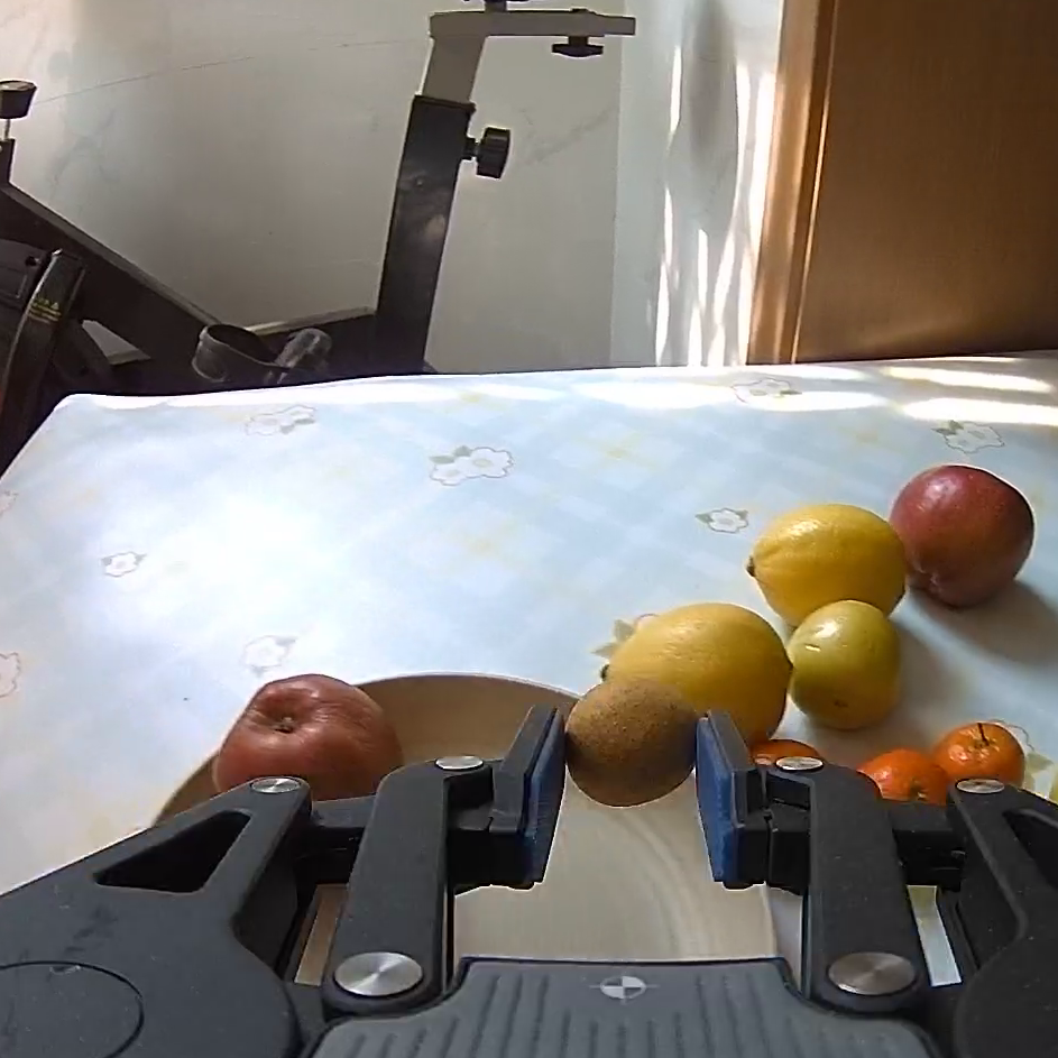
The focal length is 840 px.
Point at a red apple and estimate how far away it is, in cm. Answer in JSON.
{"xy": [306, 736], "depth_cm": 22.5}
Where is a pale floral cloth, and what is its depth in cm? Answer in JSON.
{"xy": [414, 499], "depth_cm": 42.7}
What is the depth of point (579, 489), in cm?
44.2
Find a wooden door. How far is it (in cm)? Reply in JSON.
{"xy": [954, 63], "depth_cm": 50.1}
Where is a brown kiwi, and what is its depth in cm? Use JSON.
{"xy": [629, 742], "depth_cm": 15.2}
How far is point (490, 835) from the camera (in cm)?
10.2
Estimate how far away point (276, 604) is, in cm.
35.8
